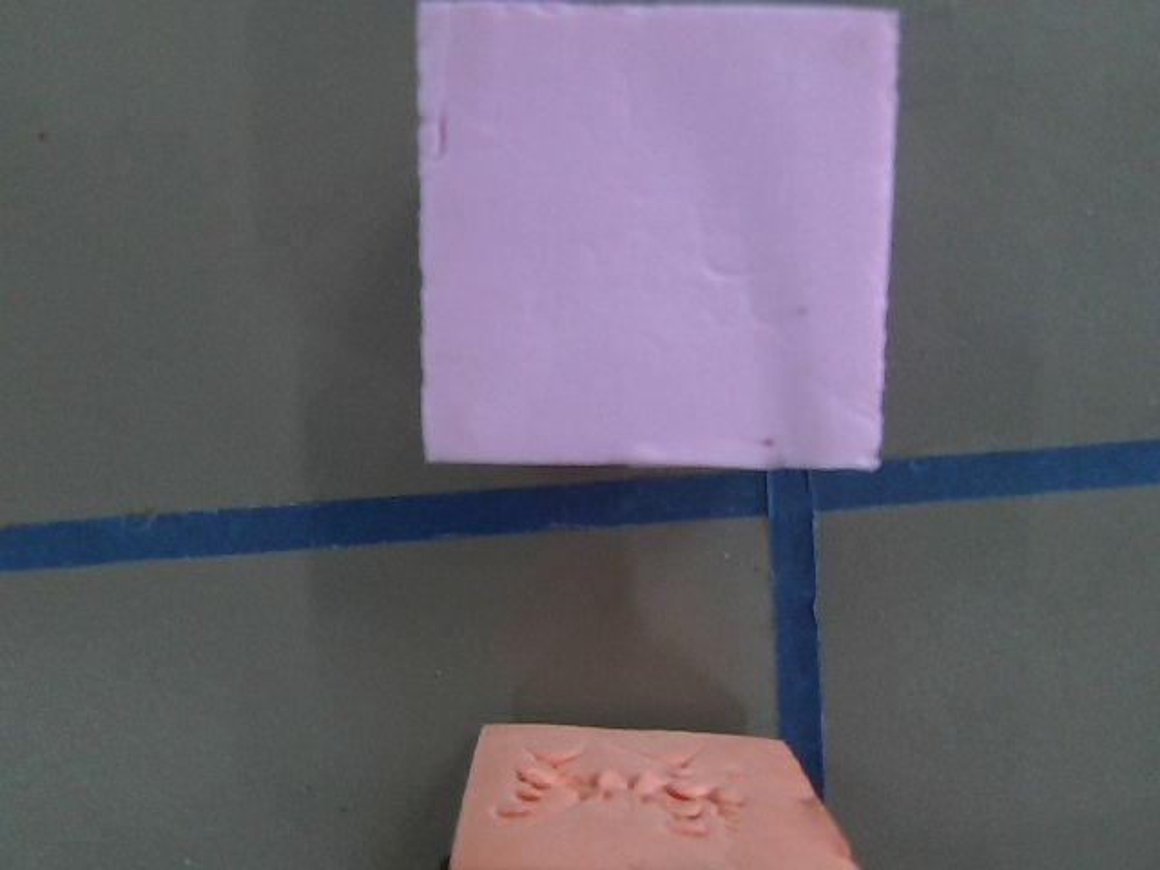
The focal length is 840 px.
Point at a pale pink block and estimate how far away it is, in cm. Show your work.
Pixel: (658, 182)
Edges: (421, 231), (889, 238)
Span in pixels = sqrt((889 - 421)**2 + (238 - 231)**2) = 468 px
True span ~ 6.1 cm
Depth = focal length * true span / span in pixels = 840 * 6.1 / 468 = 10.9 cm
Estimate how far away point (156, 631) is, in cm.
17.1
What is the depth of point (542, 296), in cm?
11.1
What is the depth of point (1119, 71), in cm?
16.7
